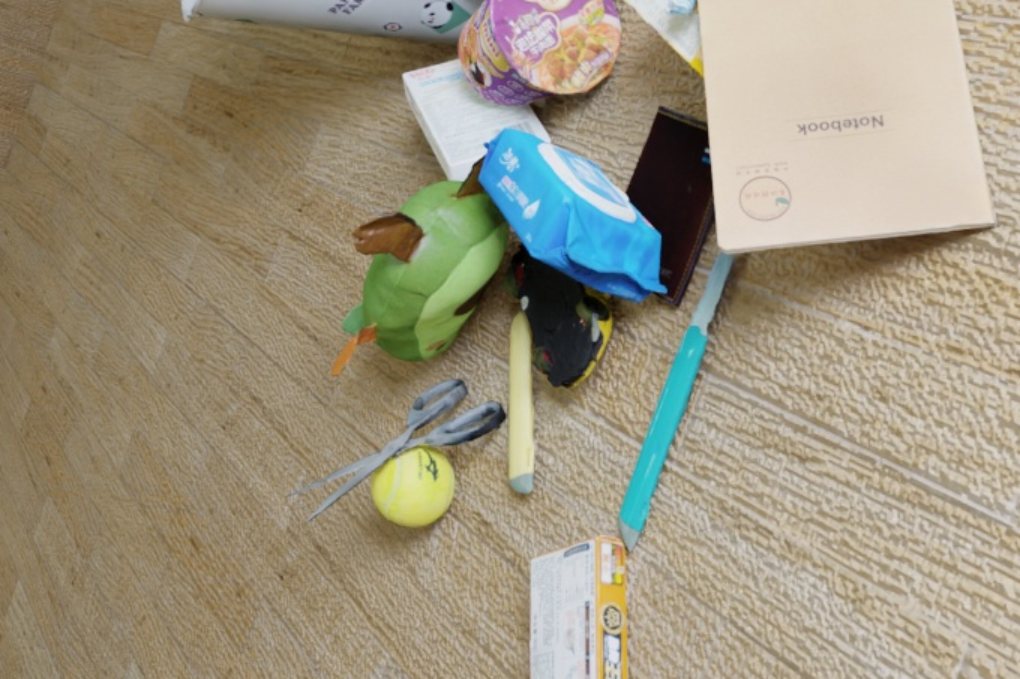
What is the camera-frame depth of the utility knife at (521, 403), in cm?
102.8
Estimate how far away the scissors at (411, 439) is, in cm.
105.0
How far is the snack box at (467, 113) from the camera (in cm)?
113.9
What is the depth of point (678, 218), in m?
0.935
